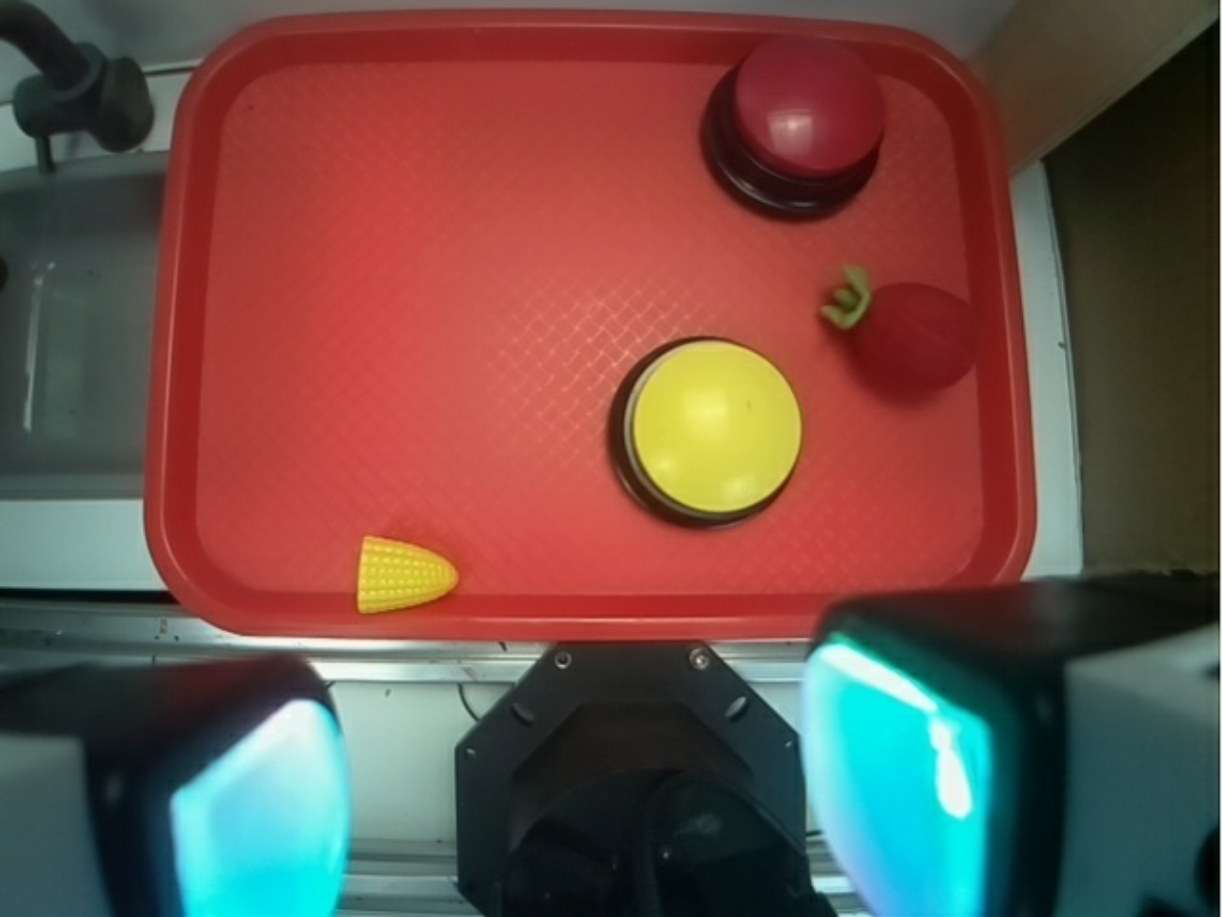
If we cropped this photo down to only its left half, would the red-topped button located at column 799, row 115 still be in it? Answer in JSON.
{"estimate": "no"}
Drag the red toy strawberry located at column 911, row 337 horizontally toward the nearest side edge of the frame. Which of its sides is at the back, left or right? Answer in JSON.
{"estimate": "left"}
When the red toy strawberry located at column 911, row 337 is pulled away from the yellow button located at column 713, row 426, which side of the red toy strawberry located at column 911, row 337 goes last, left or right? Answer in JSON.
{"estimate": "left"}
Suppose a robot drags the red-topped button located at column 799, row 115 a little to the right. Relative to the image, is that away from the centre or toward the centre? Answer in JSON.
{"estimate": "away from the centre"}
